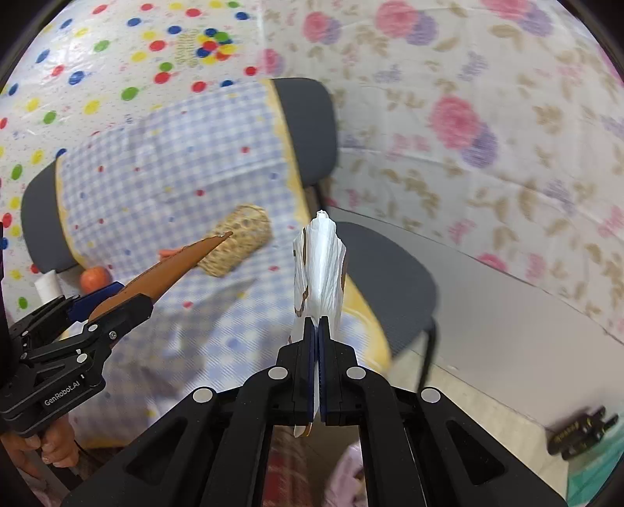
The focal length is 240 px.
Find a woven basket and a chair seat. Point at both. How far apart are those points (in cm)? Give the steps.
Woven basket: at (250, 224), depth ≈ 41.0 cm
Chair seat: at (399, 291), depth ≈ 30.5 cm
Gap across the image ≈ 25.1 cm
Depth gap = 41.0 - 30.5 = 10.5 cm
Distance = √(gap across the image² + depth gap²) = √(25.1² + 10.5²) = 27.2 cm
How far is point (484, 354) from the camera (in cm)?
50.0
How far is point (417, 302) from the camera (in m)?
0.291
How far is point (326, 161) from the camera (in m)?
0.498
